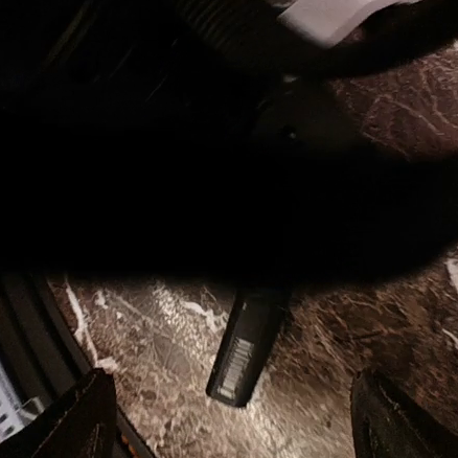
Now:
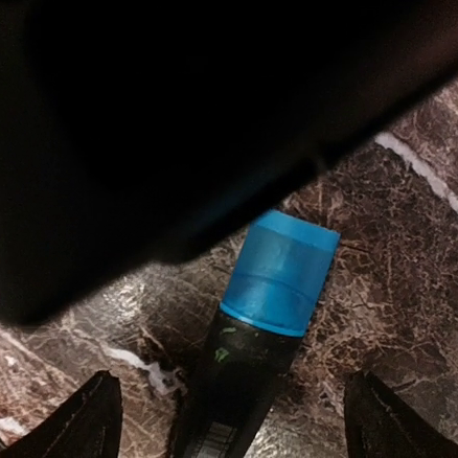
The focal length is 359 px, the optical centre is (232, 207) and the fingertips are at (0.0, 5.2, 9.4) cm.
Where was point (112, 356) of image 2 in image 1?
[185, 306]
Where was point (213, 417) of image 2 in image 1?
[239, 337]
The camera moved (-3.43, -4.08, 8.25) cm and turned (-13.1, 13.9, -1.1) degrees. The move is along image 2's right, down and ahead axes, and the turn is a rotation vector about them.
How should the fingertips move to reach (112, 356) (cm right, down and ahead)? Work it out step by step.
In image 1: (185, 306)
Lens distortion: large, but it has little effect on this depth
Without the rotation = (185, 306) rotated by (13.1, -13.9, 1.1) degrees = (94, 223)
Disparity in y = 223 - 356 = -133 px
Pixels from centre = 223 - 207 = 16 px
Depth = (focal length · move down - pixels from centre · move ahead) / disparity = (359 · (-4.08) - 16 · 8.25) / (-133) = (-1464.72 - 132) / (-133) = -1596.72 / (-133) = 12.0 cm
Right of the camera ≈ -4.4 cm
Down from the camera ≈ 5.5 cm
From the fingertips = (right, down, depth) - fingertips = (-4.4, 5.5, 12.0) - (0.0, 5.2, 9.4) = (-4.4, 0.3, 2.6) cm
Between the fingers? no
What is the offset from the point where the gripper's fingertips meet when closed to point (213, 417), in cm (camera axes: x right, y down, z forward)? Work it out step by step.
In image 1: (239, 337)
Lens distortion: too large to triangulate
Depth by eye ≈ 9.9 cm
Right of the camera ≈ -0.6 cm
Down from the camera ≈ 6.6 cm
From the fingertips = (right, down, depth) - fingertips = (-0.6, 6.6, 9.9) - (0.0, 5.2, 9.4) = (-0.6, 1.4, 0.5) cm
Between the fingers? maybe
